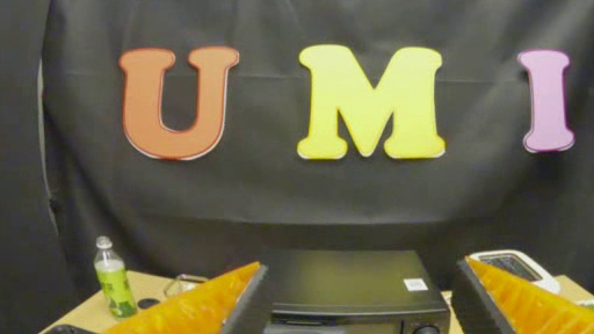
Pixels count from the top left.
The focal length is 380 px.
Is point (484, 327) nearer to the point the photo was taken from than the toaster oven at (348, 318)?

yes

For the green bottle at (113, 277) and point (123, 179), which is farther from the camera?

point (123, 179)

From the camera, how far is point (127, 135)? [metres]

0.905 metres

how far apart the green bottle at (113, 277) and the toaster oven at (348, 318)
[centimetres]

45.4 centimetres

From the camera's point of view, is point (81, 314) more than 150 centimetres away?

no

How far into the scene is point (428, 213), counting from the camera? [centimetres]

83.1 centimetres

